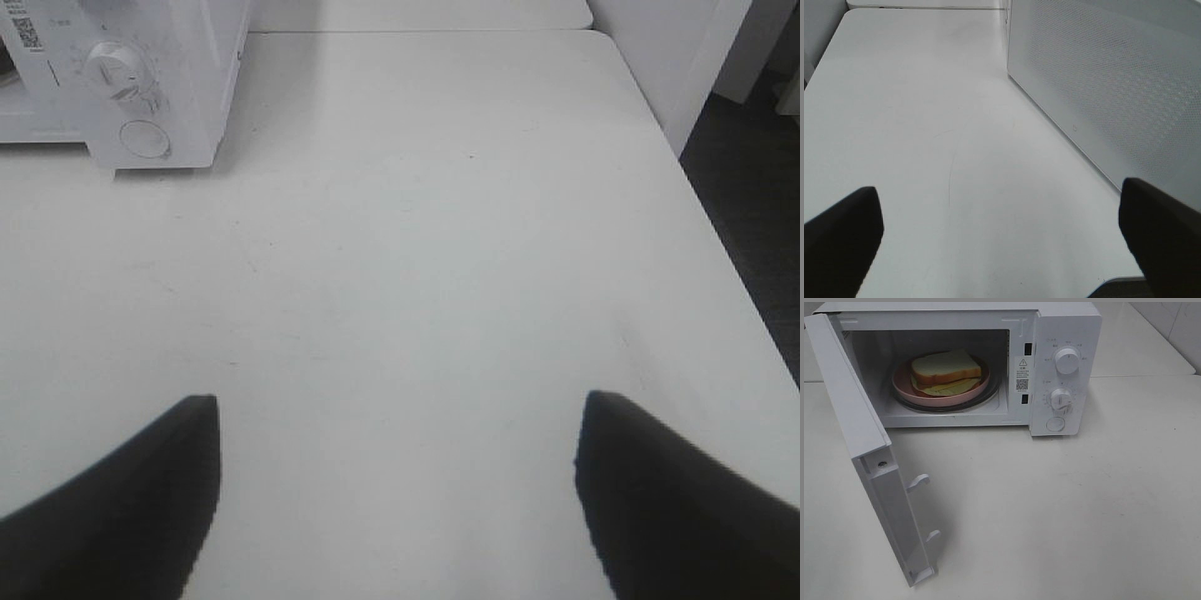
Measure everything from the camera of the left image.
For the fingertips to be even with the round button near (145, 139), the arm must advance 394 mm.
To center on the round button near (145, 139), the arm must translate left.
